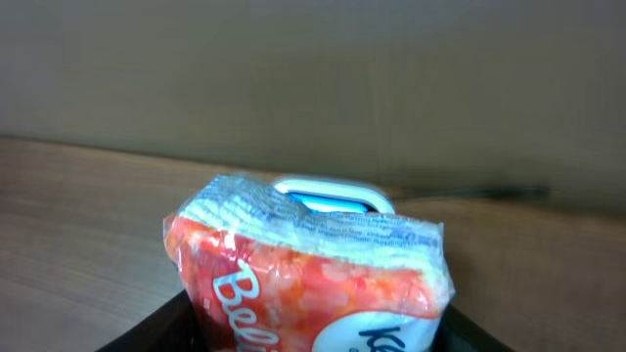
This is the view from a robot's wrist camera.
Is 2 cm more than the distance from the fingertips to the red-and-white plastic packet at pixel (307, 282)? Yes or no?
no
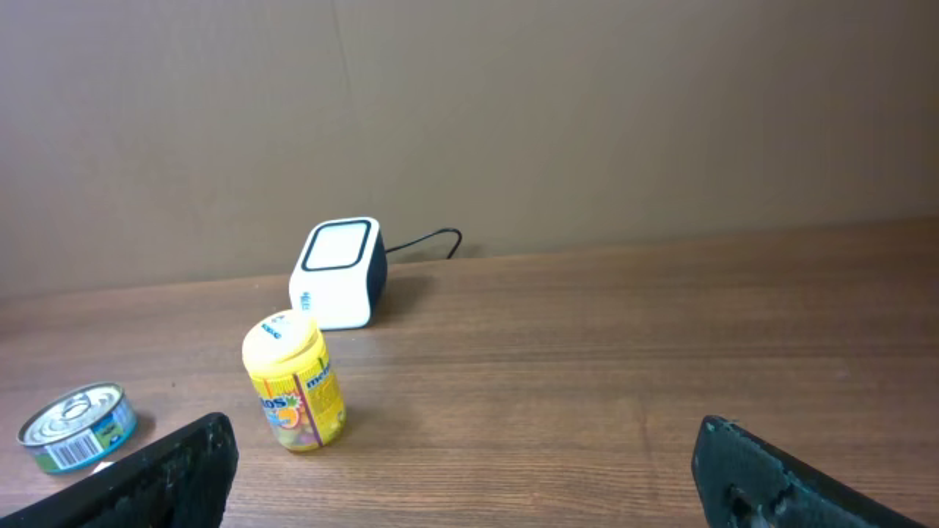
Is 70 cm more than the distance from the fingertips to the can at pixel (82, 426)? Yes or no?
yes
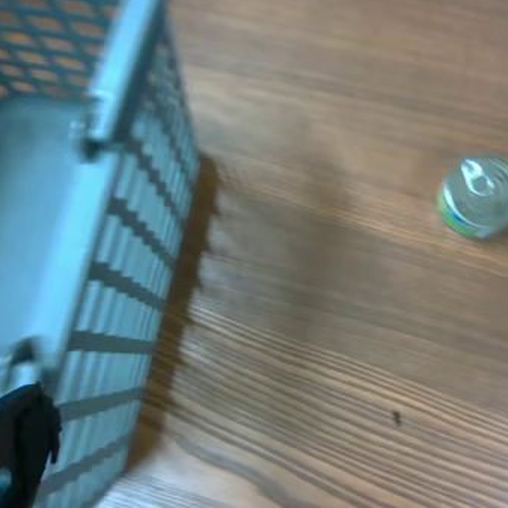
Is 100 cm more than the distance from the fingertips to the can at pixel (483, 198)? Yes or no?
yes
